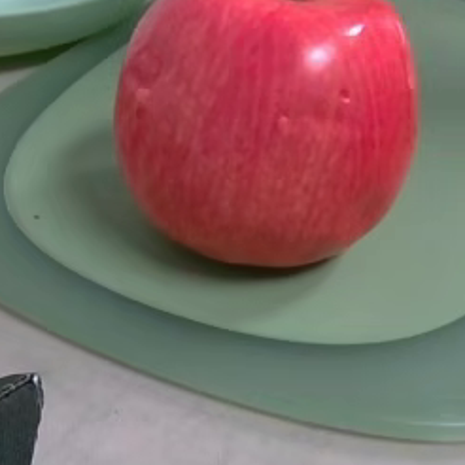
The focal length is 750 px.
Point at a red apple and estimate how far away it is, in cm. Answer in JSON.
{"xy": [267, 106], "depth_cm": 15.9}
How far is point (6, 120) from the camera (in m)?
0.25
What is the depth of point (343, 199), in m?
0.17
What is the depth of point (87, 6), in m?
0.27
